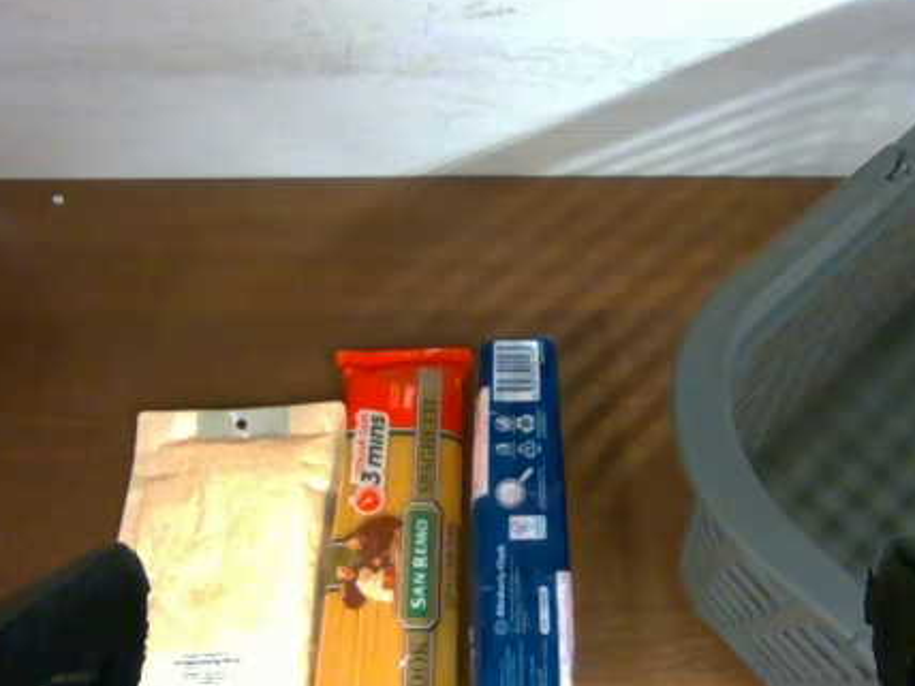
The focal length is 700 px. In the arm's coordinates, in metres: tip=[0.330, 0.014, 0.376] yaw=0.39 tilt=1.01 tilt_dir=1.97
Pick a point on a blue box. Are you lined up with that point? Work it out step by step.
Blue box: at (518, 518)
Spot straight below the gripper: below the picture
Error right in the picture ~ -0.011 m
Error up in the picture ~ 0.106 m
Picture right, in the arm's axes = (cos(yaw), sin(yaw)) = (cos(0.39), sin(0.39)) = (0.925, 0.380)
Picture up, in the arm's axes = (-sin(yaw), cos(yaw)) = (-0.380, 0.925)
Move = error right * picture right + error up * picture up = -0.011 * (0.925, 0.380) + 0.106 * (-0.380, 0.925) = (-0.050, 0.094) m
New position = tip + move = (0.330, 0.014) + (-0.050, 0.094) = (0.280, 0.108) m
Length of the move = sqrt((-0.050)**2 + 0.094**2) = 0.106 m
Lined up (within 0.02 m)? 0.106 >= 0.02, so no
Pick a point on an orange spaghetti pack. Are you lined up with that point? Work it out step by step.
Orange spaghetti pack: at (407, 528)
Spot straight below the gripper: below the picture
Error right in the picture ~ -0.085 m
Error up in the picture ~ 0.109 m
Picture right, in the arm's axes = (cos(yaw), sin(yaw)) = (cos(0.39), sin(0.39)) = (0.925, 0.380)
Picture up, in the arm's axes = (-sin(yaw), cos(yaw)) = (-0.380, 0.925)
Move = error right * picture right + error up * picture up = -0.085 * (0.925, 0.380) + 0.109 * (-0.380, 0.925) = (-0.120, 0.069) m
New position = tip + move = (0.330, 0.014) + (-0.120, 0.069) = (0.210, 0.083) m
Length of the move = sqrt((-0.120)**2 + 0.069**2) = 0.138 m
Lined up (within 0.02 m)? 0.138 >= 0.02, so no
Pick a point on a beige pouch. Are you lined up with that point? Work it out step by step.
Beige pouch: at (231, 550)
Spot straight below the gripper: below the picture
Error right in the picture ~ -0.203 m
Error up in the picture ~ 0.098 m
Picture right, in the arm's axes = (cos(yaw), sin(yaw)) = (cos(0.39), sin(0.39)) = (0.925, 0.380)
Picture up, in the arm's axes = (-sin(yaw), cos(yaw)) = (-0.380, 0.925)
Move = error right * picture right + error up * picture up = -0.203 * (0.925, 0.380) + 0.098 * (-0.380, 0.925) = (-0.225, 0.014) m
New position = tip + move = (0.330, 0.014) + (-0.225, 0.014) = (0.105, 0.028) m
Length of the move = sqrt((-0.225)**2 + 0.014**2) = 0.225 m
Lined up (within 0.02 m)? 0.225 >= 0.02, so no
